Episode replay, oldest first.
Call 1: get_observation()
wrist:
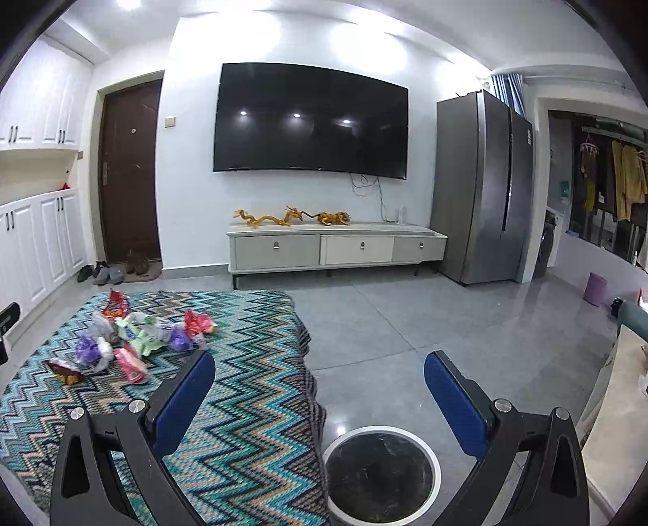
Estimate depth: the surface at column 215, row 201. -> 5.5 ft
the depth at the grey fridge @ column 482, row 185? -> 5.1 ft
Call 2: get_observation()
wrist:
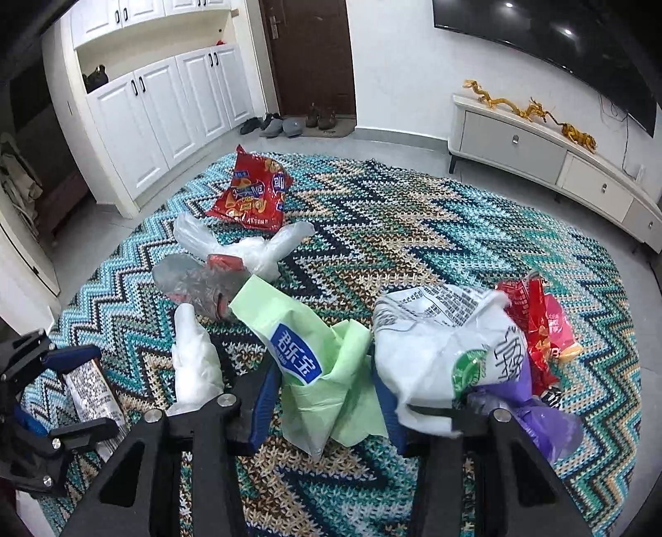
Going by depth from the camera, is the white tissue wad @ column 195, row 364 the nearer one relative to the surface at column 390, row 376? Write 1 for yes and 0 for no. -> 0
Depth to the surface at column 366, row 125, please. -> 4.6 ft
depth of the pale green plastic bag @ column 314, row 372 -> 0.3 ft
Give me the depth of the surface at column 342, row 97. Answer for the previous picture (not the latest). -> 5.0 ft
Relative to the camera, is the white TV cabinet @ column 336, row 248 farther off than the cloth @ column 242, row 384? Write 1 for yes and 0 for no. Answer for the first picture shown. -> 1
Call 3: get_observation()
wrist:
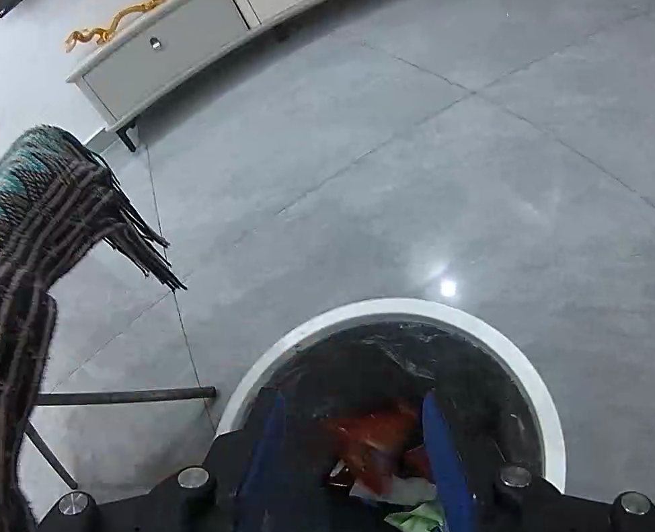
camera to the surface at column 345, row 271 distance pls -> 2.3 ft
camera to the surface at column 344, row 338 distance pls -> 1.1 ft
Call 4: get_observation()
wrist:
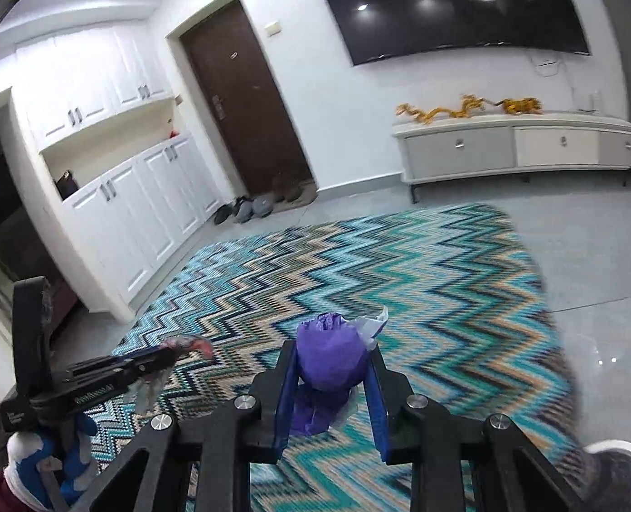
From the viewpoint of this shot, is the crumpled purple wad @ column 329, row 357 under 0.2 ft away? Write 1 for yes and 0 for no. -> 0
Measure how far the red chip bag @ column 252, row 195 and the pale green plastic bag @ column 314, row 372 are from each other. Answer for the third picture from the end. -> 0.6 ft
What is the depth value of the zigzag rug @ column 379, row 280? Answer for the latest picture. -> 1.0 ft
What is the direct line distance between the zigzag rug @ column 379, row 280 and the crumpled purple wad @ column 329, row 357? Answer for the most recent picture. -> 0.7 ft
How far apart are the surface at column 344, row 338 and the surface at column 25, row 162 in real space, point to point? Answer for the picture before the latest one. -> 1.1 ft
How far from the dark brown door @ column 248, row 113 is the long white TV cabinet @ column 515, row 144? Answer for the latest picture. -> 7.0 ft
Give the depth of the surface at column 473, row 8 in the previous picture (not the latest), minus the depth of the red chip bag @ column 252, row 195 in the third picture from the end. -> 3.1 ft
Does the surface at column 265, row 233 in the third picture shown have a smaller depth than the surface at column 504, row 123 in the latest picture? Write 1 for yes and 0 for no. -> 1
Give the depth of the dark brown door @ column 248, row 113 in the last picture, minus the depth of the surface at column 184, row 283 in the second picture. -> 6.9 ft
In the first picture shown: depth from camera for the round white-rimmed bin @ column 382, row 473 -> 1.5 ft
